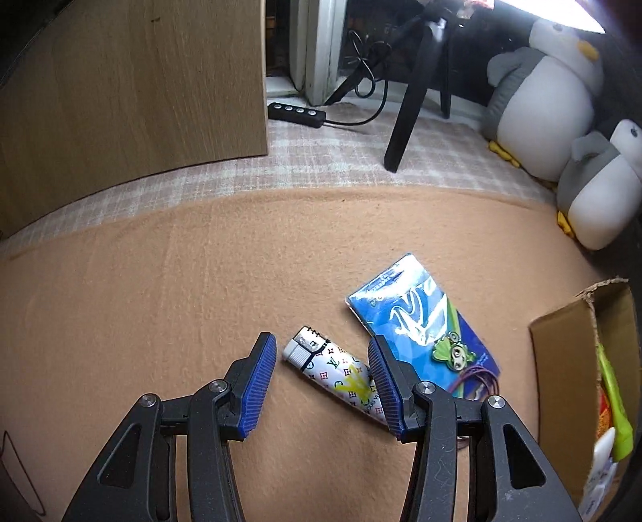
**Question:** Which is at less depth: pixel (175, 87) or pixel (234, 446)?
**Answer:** pixel (234, 446)

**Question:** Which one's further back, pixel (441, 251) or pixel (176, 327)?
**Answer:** pixel (441, 251)

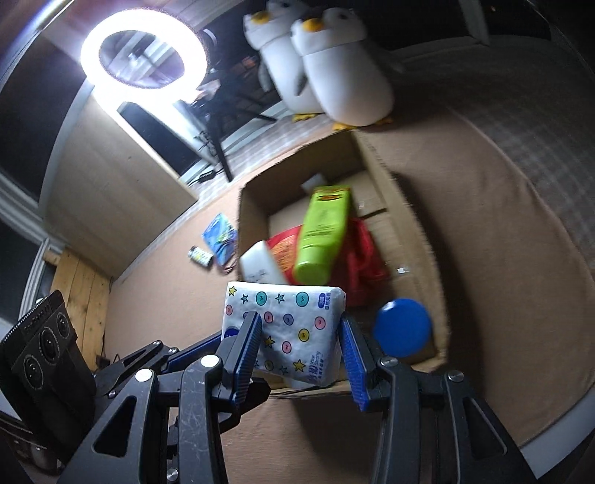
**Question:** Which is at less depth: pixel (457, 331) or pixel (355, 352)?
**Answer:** pixel (355, 352)

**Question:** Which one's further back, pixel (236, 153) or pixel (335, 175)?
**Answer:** pixel (236, 153)

